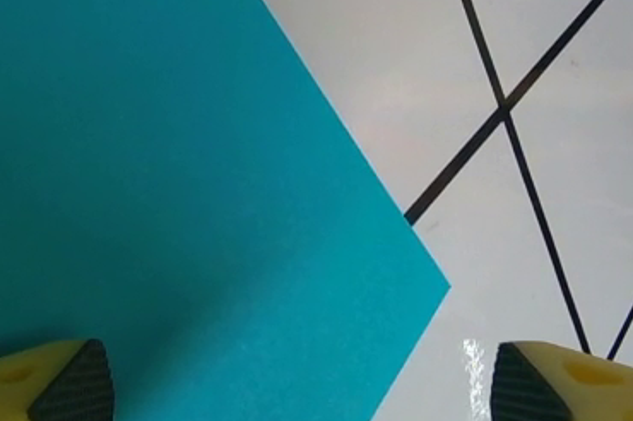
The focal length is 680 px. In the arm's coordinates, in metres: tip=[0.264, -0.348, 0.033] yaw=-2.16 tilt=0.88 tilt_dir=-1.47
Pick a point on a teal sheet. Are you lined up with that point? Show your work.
Teal sheet: pixel (38, 122)
Going straight down, the gripper lands at: (199, 338)
Gap right in the image ≈ -0.028 m
Gap up in the image ≈ 0.034 m
Image right, in the arm's axes = (cos(yaw), sin(yaw)) = (cos(-2.16), sin(-2.16)) = (-0.556, -0.831)
Image up, in the arm's axes = (-sin(yaw), cos(yaw)) = (0.831, -0.556)
Move = gap right × image right + gap up × image up = -0.028 × (-0.556, -0.831) + 0.034 × (0.831, -0.556) = (0.044, 0.004) m
New position = tip + move = (0.264, -0.348) + (0.044, 0.004) = (0.308, -0.344) m
Distance to move = √(0.044² + 0.004²) = 0.044 m
Lined up (within 0.02 m)? 0.044 ≥ 0.02, so no
